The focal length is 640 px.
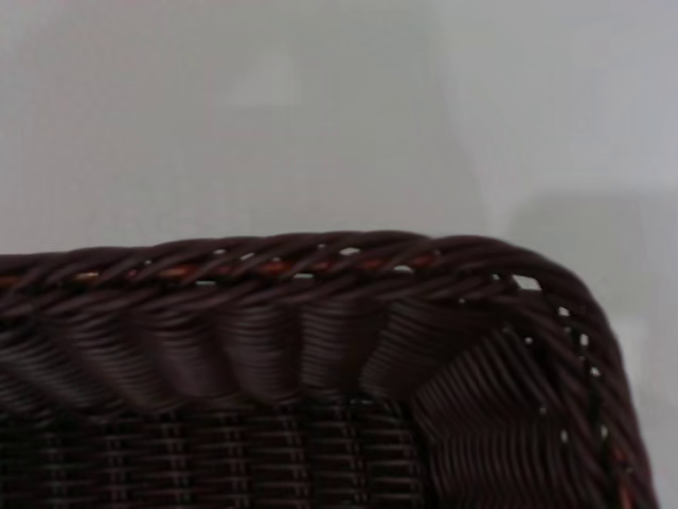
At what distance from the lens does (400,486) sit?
0.27m

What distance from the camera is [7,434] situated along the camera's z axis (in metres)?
0.27
